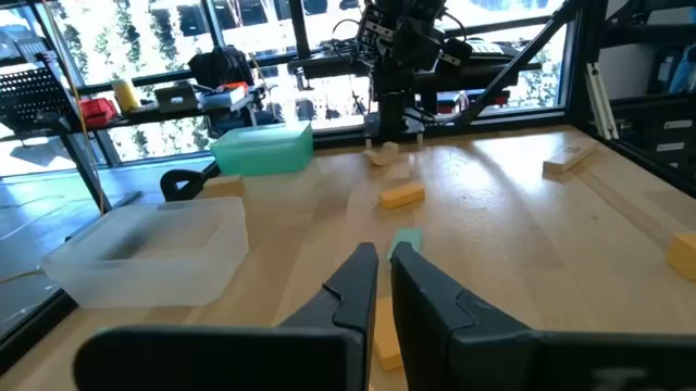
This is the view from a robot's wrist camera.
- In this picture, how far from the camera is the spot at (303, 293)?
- 36.4 cm
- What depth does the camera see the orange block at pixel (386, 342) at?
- 27.8 cm
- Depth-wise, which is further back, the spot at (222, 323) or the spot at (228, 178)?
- The spot at (228, 178)
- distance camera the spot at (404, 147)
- 74.1 cm
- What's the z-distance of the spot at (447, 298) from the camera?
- 7.0 cm
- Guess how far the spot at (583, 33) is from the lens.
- 64.1 cm
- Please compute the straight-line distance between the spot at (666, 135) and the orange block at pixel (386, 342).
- 77.1 cm
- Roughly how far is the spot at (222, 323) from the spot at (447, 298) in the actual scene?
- 32.4 cm
